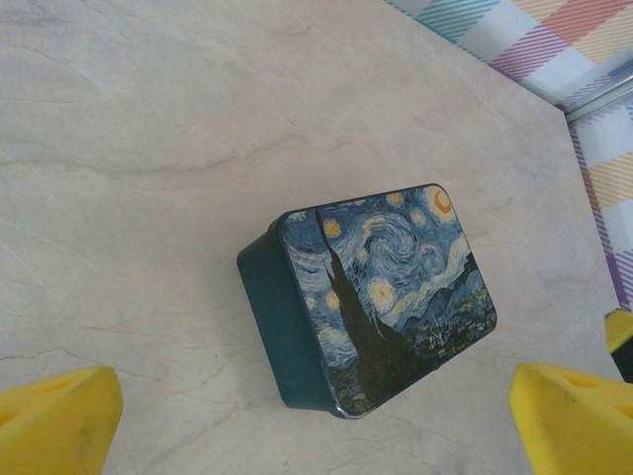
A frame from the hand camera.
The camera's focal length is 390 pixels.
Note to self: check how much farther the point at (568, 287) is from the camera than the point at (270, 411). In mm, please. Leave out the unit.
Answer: 268
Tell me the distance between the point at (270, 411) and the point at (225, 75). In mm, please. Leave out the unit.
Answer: 278
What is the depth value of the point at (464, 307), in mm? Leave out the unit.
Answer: 297
